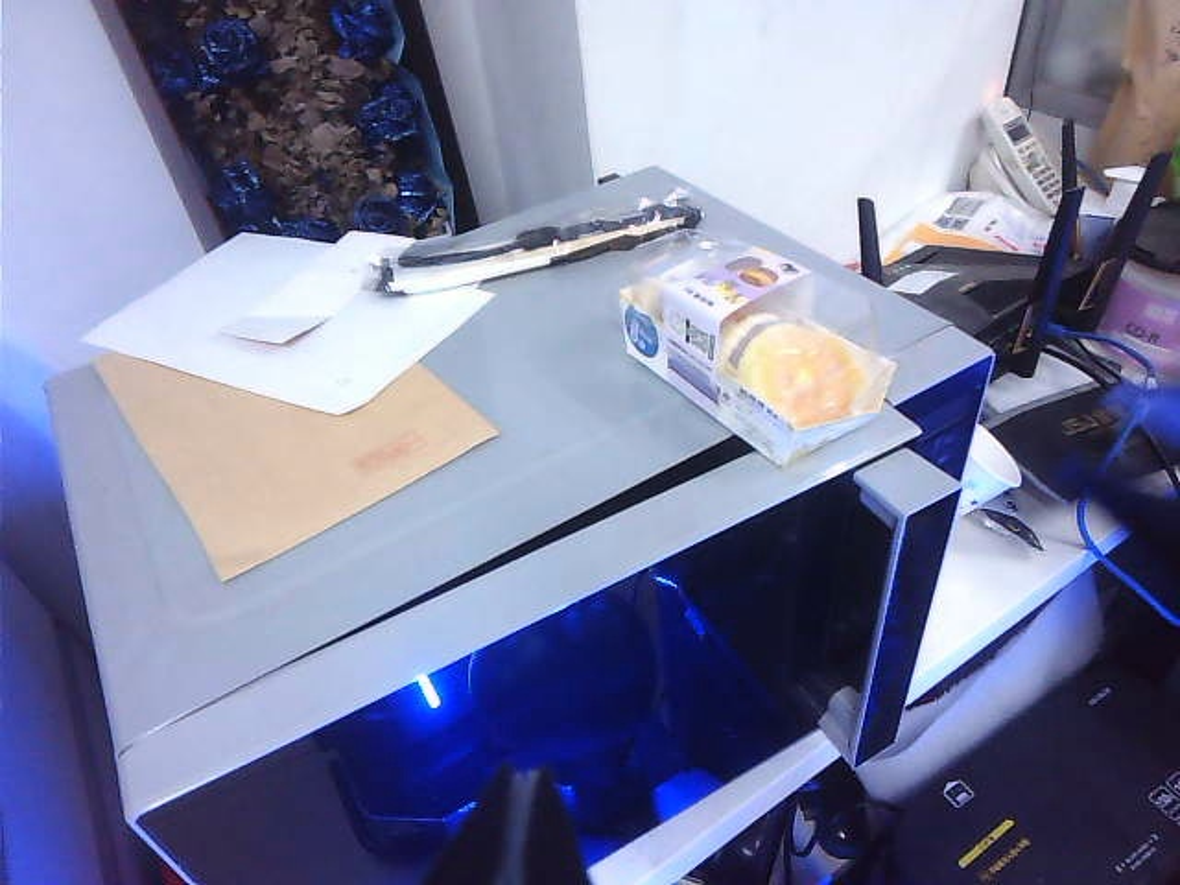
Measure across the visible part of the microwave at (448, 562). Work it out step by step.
Real span ≈ 45.9 cm
Edge pixels: (92, 628), (961, 469)
Apparent span = sqrt((961 - 92)^2 + (628 - 469)^2) = 883 px
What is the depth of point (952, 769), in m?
0.80
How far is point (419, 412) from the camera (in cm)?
44.4
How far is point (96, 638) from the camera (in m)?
0.35
